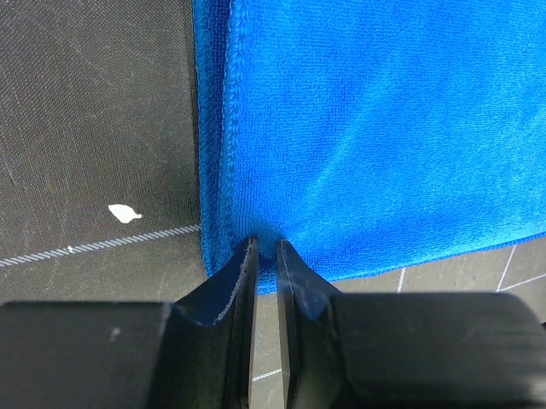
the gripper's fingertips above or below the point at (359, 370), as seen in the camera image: above
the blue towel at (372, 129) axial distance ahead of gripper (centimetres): 4
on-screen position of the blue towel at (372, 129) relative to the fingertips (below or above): above
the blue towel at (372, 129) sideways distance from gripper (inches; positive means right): +2
